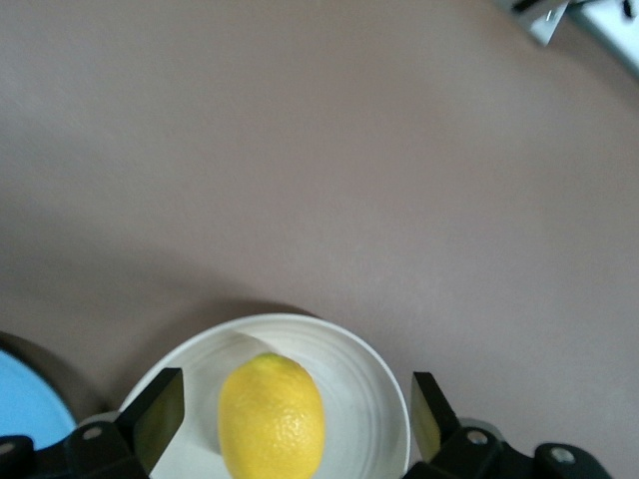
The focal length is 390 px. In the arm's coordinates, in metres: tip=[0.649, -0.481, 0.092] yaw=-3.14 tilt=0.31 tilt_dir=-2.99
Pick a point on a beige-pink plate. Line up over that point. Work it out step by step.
Beige-pink plate: pixel (369, 390)
Going straight down, the gripper lands at: (275, 352)
Error right in the picture ≈ 0.070 m
Error up in the picture ≈ -0.043 m
Picture right, in the arm's axes = (cos(yaw), sin(yaw)) = (cos(-3.14), sin(-3.14)) = (-1.000, -0.002)
Picture up, in the arm's axes = (-sin(yaw), cos(yaw)) = (0.002, -1.000)
Move = error right × picture right + error up × picture up = 0.070 × (-1.000, -0.002) + (-0.043) × (0.002, -1.000) = (-0.070, 0.043) m
Target = tip + move = (0.649, -0.481) + (-0.070, 0.043) = (0.579, -0.438) m
Length of the move = √((-0.070)² + 0.043²) = 0.082 m
Lined up to begin with (within 0.02 m)? 0.082 ≥ 0.02, so no
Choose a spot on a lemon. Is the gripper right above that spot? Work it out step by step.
Lemon: pixel (273, 415)
Going straight down, the gripper lands at: (275, 352)
Error right in the picture ≈ -0.006 m
Error up in the picture ≈ -0.024 m
Picture right, in the arm's axes = (cos(yaw), sin(yaw)) = (cos(-3.14), sin(-3.14)) = (-1.000, -0.002)
Picture up, in the arm's axes = (-sin(yaw), cos(yaw)) = (0.002, -1.000)
Move = error right × picture right + error up × picture up = -0.006 × (-1.000, -0.002) + (-0.024) × (0.002, -1.000) = (0.006, 0.024) m
Target = tip + move = (0.649, -0.481) + (0.006, 0.024) = (0.655, -0.457) m
Length of the move = √(0.006² + 0.024²) = 0.025 m
Lined up (within 0.02 m)? 0.025 ≥ 0.02, so no
